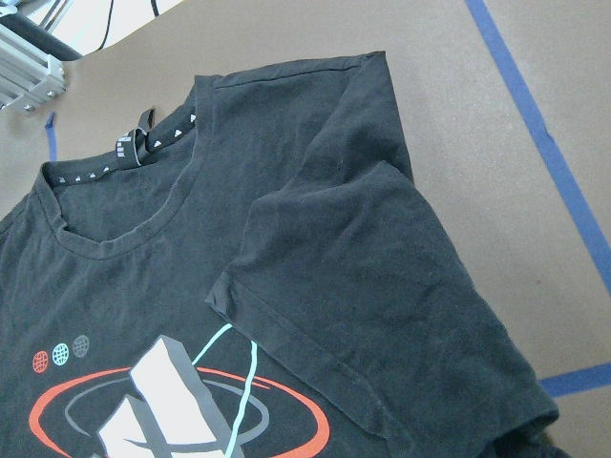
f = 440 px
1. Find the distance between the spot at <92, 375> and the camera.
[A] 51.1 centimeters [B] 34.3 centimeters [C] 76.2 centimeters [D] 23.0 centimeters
[B]
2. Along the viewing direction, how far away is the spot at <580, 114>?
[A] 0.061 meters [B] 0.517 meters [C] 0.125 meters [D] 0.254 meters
[D]
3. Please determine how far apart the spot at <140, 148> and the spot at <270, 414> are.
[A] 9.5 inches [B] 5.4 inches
[A]
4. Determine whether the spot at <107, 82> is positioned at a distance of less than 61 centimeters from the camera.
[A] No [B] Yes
[B]
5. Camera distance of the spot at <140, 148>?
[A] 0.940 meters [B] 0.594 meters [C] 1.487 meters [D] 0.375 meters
[D]
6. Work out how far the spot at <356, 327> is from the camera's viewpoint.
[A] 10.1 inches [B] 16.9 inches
[A]
